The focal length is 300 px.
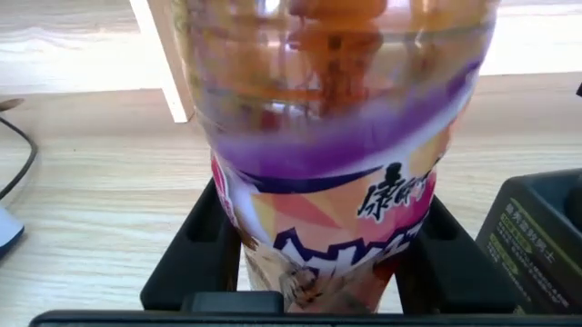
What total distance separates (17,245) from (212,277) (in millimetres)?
270

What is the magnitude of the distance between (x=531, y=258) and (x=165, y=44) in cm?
35.1

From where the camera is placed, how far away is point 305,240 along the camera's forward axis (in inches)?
2.80

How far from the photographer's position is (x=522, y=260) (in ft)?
0.369

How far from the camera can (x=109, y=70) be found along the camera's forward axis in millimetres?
448

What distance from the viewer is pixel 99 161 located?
32.5 centimetres

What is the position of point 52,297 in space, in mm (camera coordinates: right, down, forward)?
(-162, 92, 203)

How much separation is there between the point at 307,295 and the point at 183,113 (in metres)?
0.325

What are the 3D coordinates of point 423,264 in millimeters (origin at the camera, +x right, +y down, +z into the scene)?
(35, 26, 77)

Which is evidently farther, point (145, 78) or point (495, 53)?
point (145, 78)

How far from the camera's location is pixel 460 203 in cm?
22.8

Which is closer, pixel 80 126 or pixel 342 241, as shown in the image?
pixel 342 241

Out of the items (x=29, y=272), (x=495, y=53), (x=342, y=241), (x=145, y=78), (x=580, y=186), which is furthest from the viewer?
(x=145, y=78)

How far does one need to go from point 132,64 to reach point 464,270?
19.18 inches

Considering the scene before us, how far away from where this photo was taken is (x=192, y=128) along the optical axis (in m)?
0.354

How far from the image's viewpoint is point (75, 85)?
474mm

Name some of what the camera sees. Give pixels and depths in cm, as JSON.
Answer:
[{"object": "bottle", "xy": [336, 136], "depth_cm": 5.5}]

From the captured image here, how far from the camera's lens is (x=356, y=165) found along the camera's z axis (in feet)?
0.194
